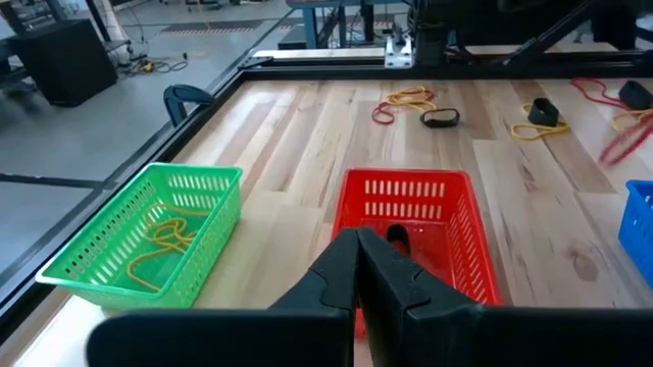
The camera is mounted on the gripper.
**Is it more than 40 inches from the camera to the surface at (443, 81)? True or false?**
false

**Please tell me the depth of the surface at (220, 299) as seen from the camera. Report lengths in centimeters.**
28.5 centimeters

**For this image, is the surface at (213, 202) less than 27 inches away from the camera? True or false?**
true

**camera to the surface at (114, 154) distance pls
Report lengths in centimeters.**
221.4 centimeters

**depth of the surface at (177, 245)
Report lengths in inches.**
12.9 inches

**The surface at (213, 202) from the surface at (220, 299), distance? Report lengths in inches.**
4.4 inches

